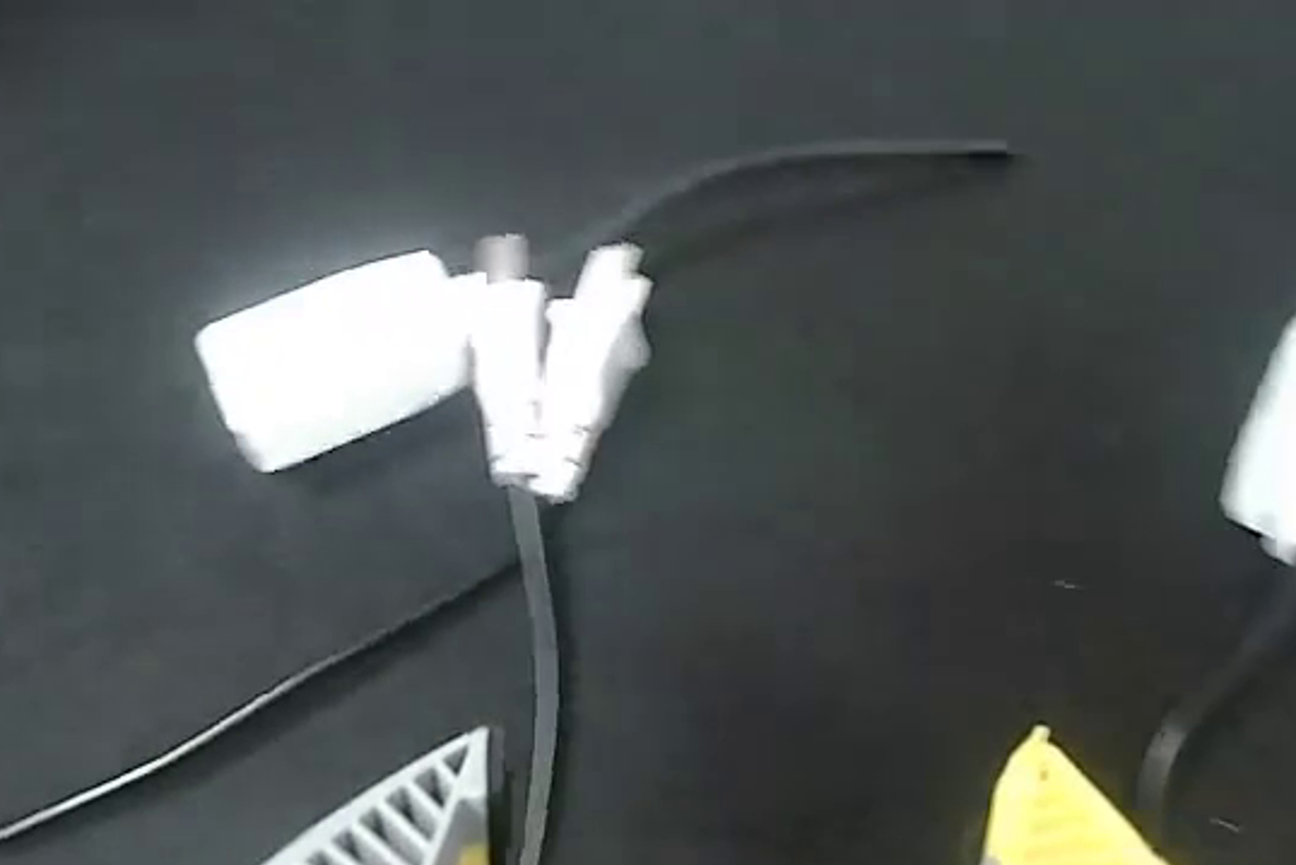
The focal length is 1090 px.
What's the overall length of the plain white boxy adapter near [319, 367]? Answer in a sentence.
From one end to the other, the plain white boxy adapter near [319, 367] is roughly 0.05m.
Tell me how wide the plain white boxy adapter near [319, 367] is. Answer in a sentence.
The plain white boxy adapter near [319, 367] has a width of 0.03m.
